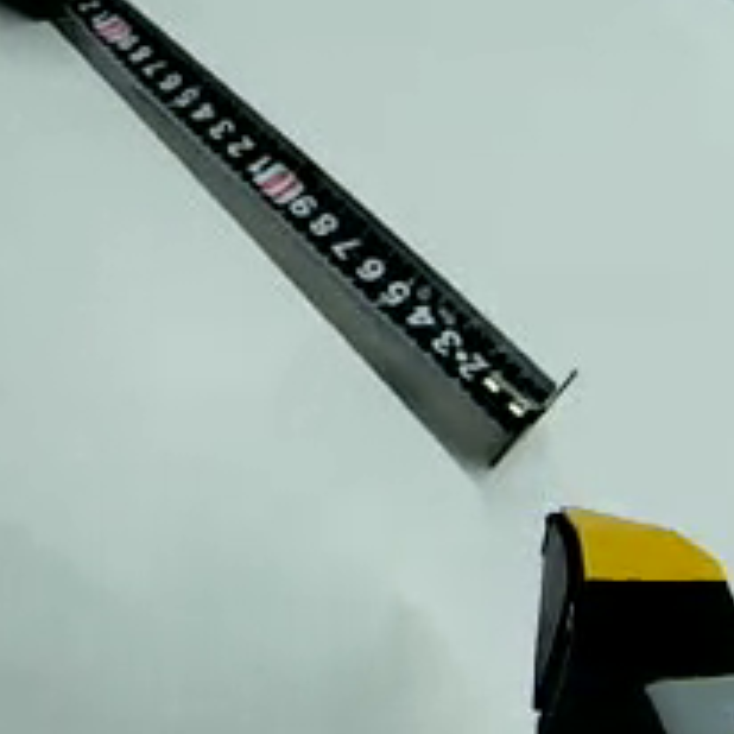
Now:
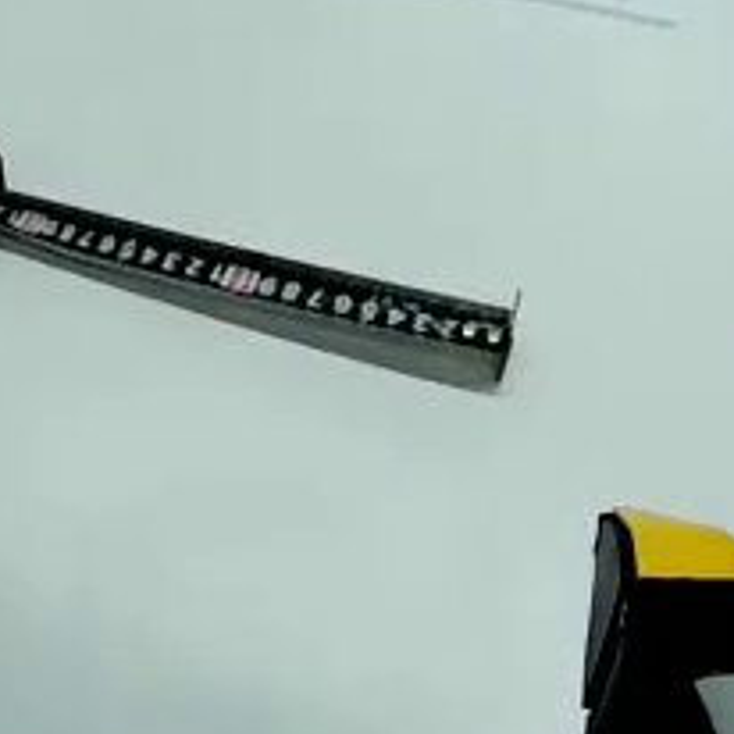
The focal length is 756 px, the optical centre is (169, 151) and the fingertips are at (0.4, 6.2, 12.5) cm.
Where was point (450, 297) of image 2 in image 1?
[496, 331]
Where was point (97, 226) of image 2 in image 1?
[172, 59]
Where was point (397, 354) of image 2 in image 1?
[398, 365]
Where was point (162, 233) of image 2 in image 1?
[231, 96]
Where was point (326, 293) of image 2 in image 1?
[360, 248]
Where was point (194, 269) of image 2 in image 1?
[238, 149]
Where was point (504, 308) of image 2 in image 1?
[549, 380]
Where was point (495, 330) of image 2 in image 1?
[524, 401]
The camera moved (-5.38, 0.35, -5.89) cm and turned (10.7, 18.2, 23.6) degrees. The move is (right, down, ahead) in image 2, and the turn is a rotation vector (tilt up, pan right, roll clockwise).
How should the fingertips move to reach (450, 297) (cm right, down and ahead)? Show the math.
Same point in image 1: (496, 331)
Lens distortion: noticeable, but triangulation still works here
Without the rotation = (496, 331) rotated by (-10.7, -18.2, -23.6) degrees = (321, 365)
Disparity in x = 321 - 450 = -129 px
Pixels from centre = 321 - 169 = 152 px
Depth = (focal length * move right - pixels from centre * move ahead) / disparity = (756 * (-5.38) - 152 * (-5.89)) / (-129) = (-4067.28 - (-895.28)) / (-129) = -3172 / (-129) = 24.6 cm
Right of the camera: about 9.8 cm
Down from the camera: about 5.1 cm
From the fingertips = (right, down, depth) - fingertips = (9.8, 5.1, 24.6) - (0.4, 6.2, 12.5) = (9.4, -1.1, 12.1) cm
If I closed now, would that point be between the fingertips? no
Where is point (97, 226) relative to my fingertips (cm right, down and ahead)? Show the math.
Same point in image 1: (172, 59)
Lens distortion: small
Without the rotation = (172, 59) rotated by (-10.7, -18.2, -23.6) degrees = (-79, 255)
Disparity in x = -79 - 97 = -176 px
Pixels from centre = -79 - 169 = -248 px
Depth = (focal length * move right - pixels from centre * move ahead) / disparity = (756 * (-5.38) - (-248) * (-5.89)) / (-176) = (-4067.28 - 1460.72) / (-176) = -5528 / (-176) = 31.4 cm
Right of the camera = (x - centre x) * depth / focal length = (97 - 169) * 31.4 / 756 = -3.0 cm
Down from the camera = (y - centre y) * depth / focal length = (226 - 151) * 31.4 / 756 = 3.1 cm
From the fingertips = (right, down, depth) - fingertips = (-3.0, 3.1, 31.4) - (0.4, 6.2, 12.5) = (-3.4, -3.1, 18.9) cm
If I closed now, would that point be between the fingertips? no
